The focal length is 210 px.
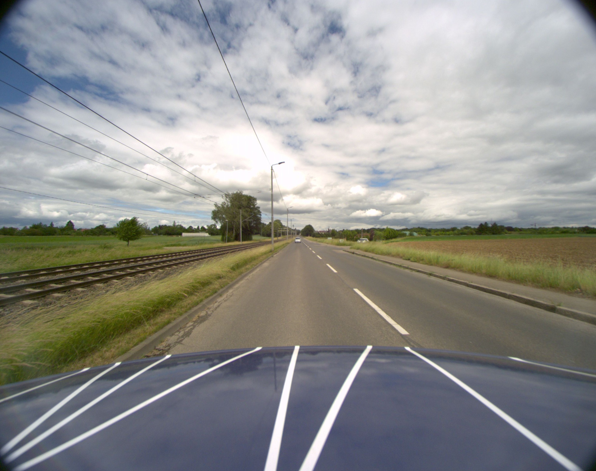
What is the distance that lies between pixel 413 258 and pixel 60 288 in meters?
16.9

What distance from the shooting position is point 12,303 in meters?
5.86

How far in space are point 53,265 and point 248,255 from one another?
12.3 meters

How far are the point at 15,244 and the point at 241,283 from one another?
5465cm

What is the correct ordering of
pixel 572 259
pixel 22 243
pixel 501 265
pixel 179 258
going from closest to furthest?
pixel 501 265 → pixel 179 258 → pixel 572 259 → pixel 22 243

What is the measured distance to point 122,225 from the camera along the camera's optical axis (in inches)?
1182

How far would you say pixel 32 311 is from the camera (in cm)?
514

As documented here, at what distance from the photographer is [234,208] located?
216 ft

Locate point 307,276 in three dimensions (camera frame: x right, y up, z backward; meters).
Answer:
(0.39, -1.73, -9.07)

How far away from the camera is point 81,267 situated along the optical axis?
459 inches

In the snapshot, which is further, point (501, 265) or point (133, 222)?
point (133, 222)

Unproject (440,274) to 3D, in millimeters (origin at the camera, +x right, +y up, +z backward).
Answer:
(6056, -1649, -9066)

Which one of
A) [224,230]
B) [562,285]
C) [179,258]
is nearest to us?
[562,285]

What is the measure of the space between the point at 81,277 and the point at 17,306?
138 inches

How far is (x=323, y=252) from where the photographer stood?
21.7 m

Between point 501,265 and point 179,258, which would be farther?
point 179,258

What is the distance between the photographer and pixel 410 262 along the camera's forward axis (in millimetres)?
13147

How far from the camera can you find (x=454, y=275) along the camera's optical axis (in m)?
8.98

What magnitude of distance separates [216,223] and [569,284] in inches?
2771

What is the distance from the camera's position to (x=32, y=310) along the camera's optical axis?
5.22 m

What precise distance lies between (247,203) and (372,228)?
134 ft

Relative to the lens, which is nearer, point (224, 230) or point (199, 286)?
point (199, 286)

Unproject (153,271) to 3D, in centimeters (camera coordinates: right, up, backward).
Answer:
(-704, -173, -1039)
